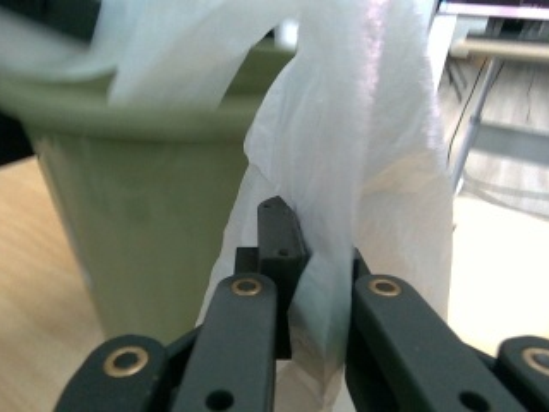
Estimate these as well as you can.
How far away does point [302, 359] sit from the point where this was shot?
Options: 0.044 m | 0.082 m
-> 0.082 m
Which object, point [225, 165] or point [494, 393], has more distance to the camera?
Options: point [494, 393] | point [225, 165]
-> point [225, 165]
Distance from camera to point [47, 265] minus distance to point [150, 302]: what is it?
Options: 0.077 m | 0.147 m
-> 0.147 m
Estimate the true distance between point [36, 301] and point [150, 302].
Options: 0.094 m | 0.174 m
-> 0.174 m
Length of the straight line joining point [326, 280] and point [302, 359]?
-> 0.019 m
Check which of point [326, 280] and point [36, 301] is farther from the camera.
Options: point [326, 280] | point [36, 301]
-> point [36, 301]
